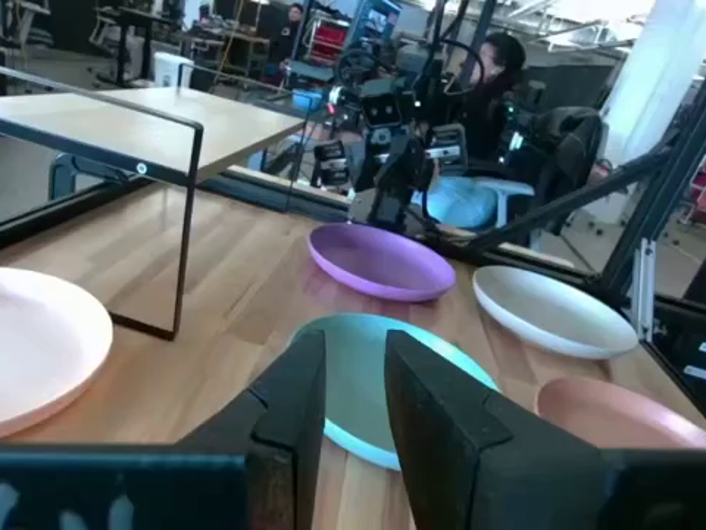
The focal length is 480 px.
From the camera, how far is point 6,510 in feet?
0.111

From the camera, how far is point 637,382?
546mm

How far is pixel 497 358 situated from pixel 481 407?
0.466m

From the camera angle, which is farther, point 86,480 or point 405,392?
point 405,392

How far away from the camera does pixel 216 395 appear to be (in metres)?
0.345

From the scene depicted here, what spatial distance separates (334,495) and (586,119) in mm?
2142

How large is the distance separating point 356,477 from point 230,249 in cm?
34.9

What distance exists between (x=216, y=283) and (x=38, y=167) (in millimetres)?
3363

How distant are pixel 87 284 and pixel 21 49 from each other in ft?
17.455

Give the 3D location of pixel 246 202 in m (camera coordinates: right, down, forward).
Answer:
(-0.174, -0.102, 0.765)

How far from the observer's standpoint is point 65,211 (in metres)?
0.532

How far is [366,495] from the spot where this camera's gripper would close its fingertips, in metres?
0.230

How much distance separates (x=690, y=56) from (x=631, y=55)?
34.1cm

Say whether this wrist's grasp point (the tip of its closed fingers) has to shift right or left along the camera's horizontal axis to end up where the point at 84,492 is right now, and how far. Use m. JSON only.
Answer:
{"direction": "left", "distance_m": 0.022}

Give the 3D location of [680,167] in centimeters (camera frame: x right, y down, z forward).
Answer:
(45.5, -13.7, 69.6)

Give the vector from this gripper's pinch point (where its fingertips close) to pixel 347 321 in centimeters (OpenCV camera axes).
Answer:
(-0.8, 3.5, 35.7)

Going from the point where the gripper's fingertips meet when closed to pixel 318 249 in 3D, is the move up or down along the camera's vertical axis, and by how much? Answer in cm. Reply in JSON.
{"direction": "up", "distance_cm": 4.0}

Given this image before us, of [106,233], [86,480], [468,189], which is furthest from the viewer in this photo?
[468,189]

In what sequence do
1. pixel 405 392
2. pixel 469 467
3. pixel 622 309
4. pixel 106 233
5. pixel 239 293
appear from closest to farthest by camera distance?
pixel 469 467, pixel 405 392, pixel 239 293, pixel 106 233, pixel 622 309

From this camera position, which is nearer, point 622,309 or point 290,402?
point 290,402

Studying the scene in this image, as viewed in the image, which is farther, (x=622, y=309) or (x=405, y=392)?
(x=622, y=309)

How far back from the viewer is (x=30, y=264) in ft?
1.410

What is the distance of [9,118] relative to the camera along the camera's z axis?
1.076 feet

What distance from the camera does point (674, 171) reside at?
2.296ft

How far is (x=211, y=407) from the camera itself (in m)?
0.333

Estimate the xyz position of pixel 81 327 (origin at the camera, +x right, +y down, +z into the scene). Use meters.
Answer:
(-0.212, 0.049, 0.355)

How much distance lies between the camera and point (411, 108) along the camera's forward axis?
59.0cm
